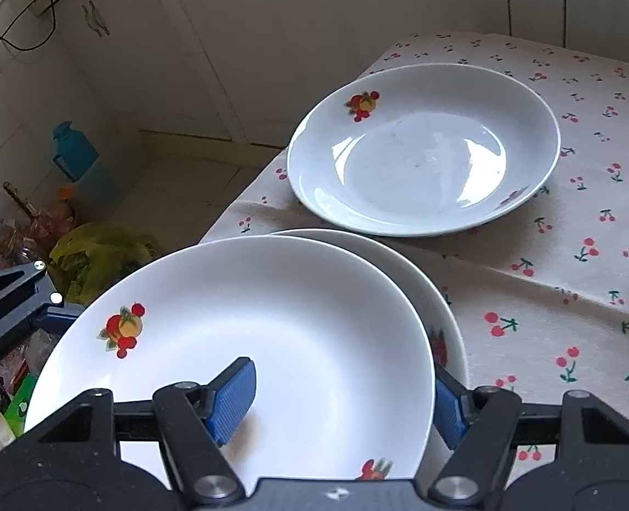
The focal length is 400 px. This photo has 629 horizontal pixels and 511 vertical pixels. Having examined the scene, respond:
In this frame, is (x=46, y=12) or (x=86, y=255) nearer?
(x=86, y=255)

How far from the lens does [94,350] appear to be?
0.18m

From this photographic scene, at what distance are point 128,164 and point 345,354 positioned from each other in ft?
5.17

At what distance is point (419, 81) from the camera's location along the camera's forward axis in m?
0.31

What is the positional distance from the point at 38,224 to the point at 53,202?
0.22 meters

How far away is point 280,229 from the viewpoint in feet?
0.95

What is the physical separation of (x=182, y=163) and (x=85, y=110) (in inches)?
20.61

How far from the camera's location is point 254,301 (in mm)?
193

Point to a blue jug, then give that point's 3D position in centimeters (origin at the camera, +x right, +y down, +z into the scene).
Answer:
[73, 153], at (-91.2, -39.3, 133.0)

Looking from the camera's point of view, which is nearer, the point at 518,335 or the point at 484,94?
the point at 518,335

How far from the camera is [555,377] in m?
0.17

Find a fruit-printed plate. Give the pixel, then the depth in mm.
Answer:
[422, 155], 287 mm

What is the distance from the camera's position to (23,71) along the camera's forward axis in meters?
1.17

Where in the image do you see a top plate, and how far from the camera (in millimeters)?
[269, 337], 186 millimeters

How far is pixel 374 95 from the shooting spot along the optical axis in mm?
317

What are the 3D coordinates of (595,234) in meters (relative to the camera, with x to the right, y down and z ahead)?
(0.168, -0.015, 0.206)

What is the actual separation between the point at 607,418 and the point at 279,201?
26.7cm

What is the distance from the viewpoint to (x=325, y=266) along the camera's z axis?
0.576 feet

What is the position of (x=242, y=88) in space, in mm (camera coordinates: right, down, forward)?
(-192, -437, 1005)

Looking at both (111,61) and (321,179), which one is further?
(111,61)
